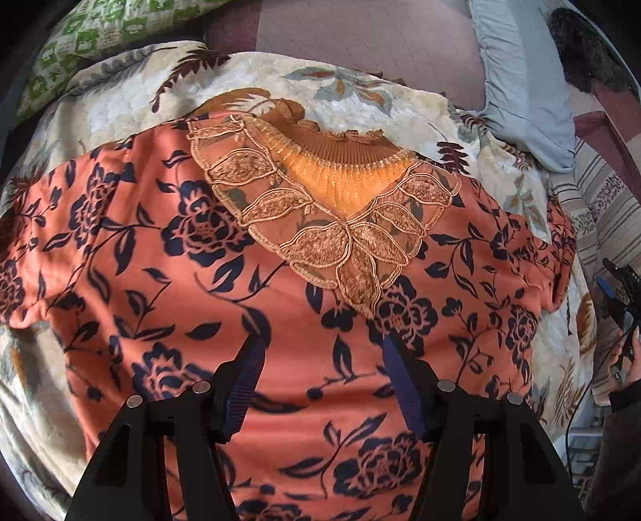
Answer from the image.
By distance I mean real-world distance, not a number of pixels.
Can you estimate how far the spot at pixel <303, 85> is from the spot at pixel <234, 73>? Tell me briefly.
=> Roughly 94 mm.
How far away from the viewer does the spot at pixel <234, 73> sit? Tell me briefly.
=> About 221 mm from the camera.
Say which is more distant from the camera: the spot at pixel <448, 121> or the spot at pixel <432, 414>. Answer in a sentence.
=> The spot at pixel <448, 121>, it's more distant.
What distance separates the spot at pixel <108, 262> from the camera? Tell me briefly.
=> Roughly 153 mm from the viewpoint.
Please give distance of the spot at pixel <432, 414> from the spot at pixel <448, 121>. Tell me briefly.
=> Roughly 427 mm.
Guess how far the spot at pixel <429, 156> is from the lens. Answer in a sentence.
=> I'd say 278 mm.
